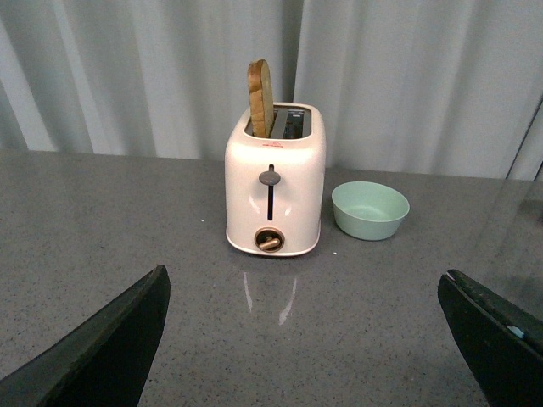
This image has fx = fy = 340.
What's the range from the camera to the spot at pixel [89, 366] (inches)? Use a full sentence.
Seen from the camera, the spot at pixel [89, 366] lies at a depth of 2.5 inches.
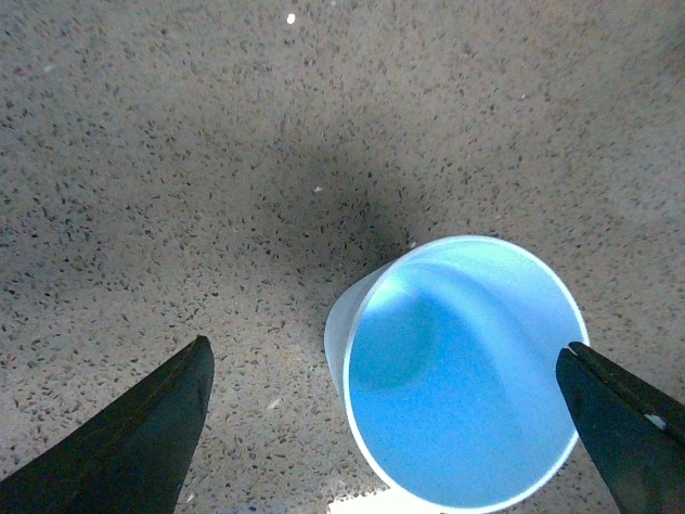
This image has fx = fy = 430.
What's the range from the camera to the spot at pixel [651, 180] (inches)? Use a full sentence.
Seen from the camera, the spot at pixel [651, 180] lies at a depth of 9.5 inches.
